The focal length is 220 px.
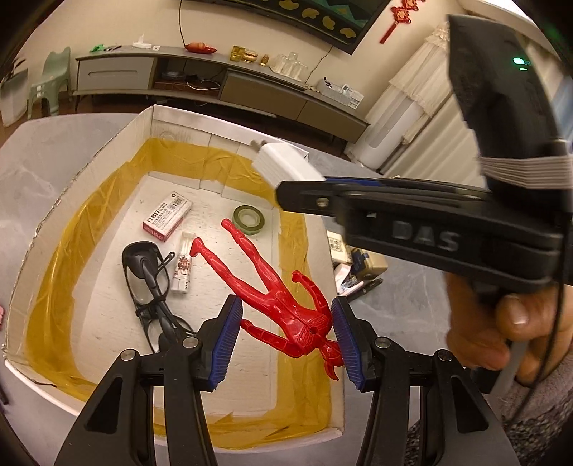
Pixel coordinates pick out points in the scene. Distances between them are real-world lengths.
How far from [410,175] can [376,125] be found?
21.21 inches

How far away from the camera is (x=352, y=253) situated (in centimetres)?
34.1

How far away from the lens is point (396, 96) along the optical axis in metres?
1.307

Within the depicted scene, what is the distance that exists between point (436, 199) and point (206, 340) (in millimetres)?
101

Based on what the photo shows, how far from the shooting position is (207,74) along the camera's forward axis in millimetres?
1186

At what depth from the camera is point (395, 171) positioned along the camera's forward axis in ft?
5.932

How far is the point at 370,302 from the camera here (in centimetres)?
33.7

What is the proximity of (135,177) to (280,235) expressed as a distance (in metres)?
0.215

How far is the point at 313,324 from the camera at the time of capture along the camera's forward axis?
0.367 ft

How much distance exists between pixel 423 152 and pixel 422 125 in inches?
9.35

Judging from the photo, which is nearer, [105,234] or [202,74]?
[105,234]

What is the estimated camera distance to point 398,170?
178.1cm

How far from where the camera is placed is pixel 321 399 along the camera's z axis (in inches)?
4.92

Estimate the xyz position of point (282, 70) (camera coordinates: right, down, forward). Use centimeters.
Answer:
(-2.8, -121.2, 120.6)

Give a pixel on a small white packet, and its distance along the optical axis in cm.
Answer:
(182, 267), 22.6 cm

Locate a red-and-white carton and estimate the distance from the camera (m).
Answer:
[167,220], 0.242 m

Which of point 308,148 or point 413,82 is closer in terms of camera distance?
point 308,148

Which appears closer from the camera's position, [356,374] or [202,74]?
[356,374]

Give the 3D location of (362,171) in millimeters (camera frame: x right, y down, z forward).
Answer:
(241, -224, 642)
